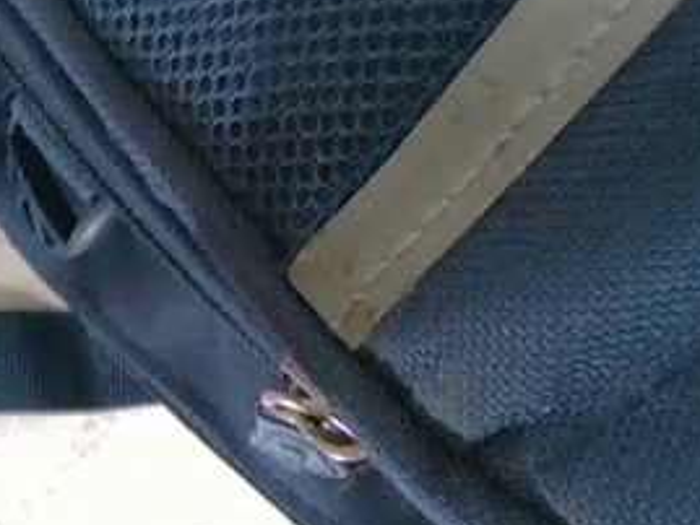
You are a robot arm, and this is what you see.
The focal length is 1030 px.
Of the spot at pixel column 269, row 513 and the spot at pixel column 547, row 406, the lower depth value goes to the spot at pixel column 547, row 406.
The Euclidean distance from the spot at pixel column 576, row 126 to the spot at pixel column 3, row 120 measures 0.144 metres.
The depth of the spot at pixel column 576, row 126 is 0.075 metres.
Looking through the camera, the spot at pixel column 454, row 354 is about 0.084 metres away.
In terms of distance to the camera, between the spot at pixel column 693, row 237 and the spot at pixel column 3, row 120 the larger belongs to the spot at pixel column 3, row 120.
The estimated depth of the spot at pixel column 690, row 307 from the camera is 0.073 metres.
In the real scene, the spot at pixel column 269, row 513 and the spot at pixel column 454, row 354 are separated by 0.146 metres, point to point.
